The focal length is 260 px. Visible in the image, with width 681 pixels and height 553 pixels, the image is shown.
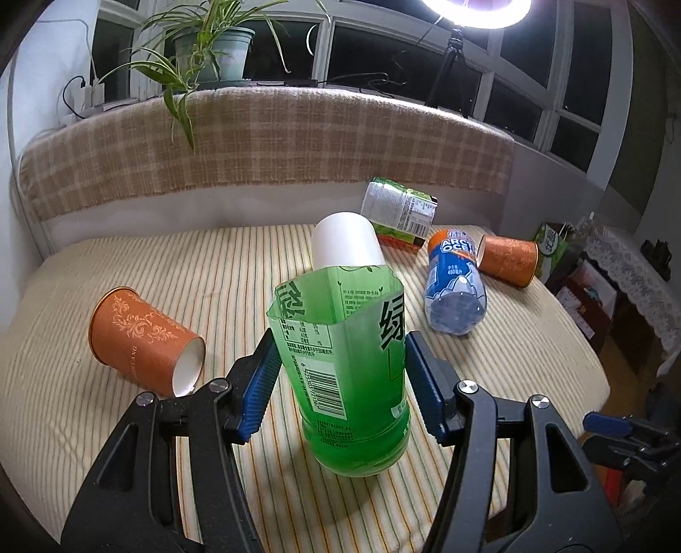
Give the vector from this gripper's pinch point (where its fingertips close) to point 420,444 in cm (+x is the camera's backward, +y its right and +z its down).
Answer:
(-3.6, 6.3, 10.4)

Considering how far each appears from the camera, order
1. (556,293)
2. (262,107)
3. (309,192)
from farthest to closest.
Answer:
1. (556,293)
2. (309,192)
3. (262,107)

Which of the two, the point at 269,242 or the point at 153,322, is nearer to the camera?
the point at 153,322

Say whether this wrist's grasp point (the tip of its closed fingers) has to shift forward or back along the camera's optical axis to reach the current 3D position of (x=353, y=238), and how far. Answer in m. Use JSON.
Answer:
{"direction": "forward", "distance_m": 0.116}

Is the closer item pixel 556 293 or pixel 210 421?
pixel 210 421

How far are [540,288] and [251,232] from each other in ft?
1.545

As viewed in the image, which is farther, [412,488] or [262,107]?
[262,107]

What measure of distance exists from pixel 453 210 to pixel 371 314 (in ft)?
1.534

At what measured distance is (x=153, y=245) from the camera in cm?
30.6

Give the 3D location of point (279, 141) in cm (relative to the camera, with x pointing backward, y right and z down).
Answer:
(-31.3, -8.2, -17.1)

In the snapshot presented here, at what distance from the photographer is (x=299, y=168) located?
1.139 feet

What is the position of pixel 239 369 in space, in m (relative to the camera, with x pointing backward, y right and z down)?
(-0.089, -0.038, 0.038)

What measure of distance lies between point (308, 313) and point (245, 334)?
0.142 m

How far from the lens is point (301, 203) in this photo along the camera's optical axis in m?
0.390

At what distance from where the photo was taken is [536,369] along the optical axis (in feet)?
0.748

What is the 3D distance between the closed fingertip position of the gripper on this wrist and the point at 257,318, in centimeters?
14.1

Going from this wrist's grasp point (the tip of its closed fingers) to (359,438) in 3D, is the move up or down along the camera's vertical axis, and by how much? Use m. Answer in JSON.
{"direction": "down", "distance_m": 0.049}

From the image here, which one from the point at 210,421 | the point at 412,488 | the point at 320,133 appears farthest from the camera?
the point at 320,133

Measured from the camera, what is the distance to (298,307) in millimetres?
113

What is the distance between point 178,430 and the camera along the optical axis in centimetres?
6.4

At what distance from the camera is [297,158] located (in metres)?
0.338

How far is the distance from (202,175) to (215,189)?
29mm

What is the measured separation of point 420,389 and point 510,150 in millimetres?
537

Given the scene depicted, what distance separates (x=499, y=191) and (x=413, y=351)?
0.514m

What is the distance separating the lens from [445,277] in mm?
242

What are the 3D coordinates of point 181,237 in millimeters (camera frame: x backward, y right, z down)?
(-327, -230, -46)

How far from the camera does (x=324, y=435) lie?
0.114 meters
